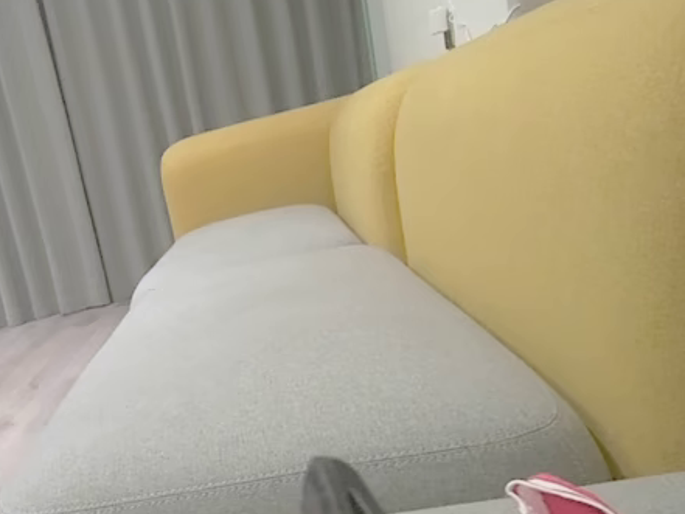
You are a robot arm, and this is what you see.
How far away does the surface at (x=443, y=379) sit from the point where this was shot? Around 30.2 in.
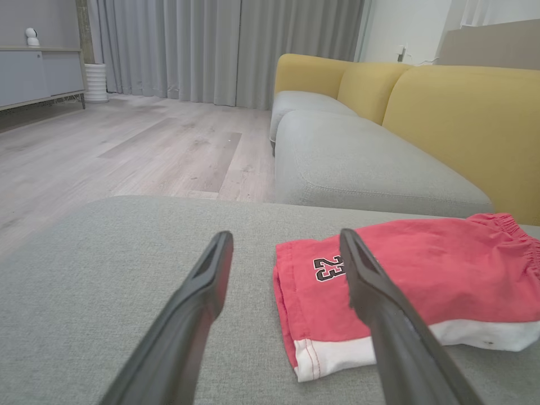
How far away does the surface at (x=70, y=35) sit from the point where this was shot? Around 108.8 in.
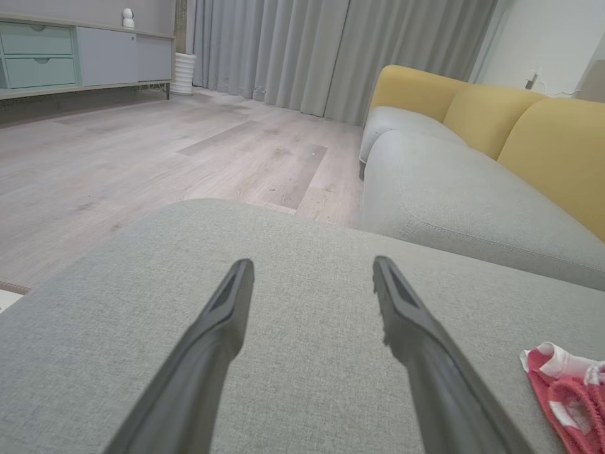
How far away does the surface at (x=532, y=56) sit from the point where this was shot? Around 80.7 in.
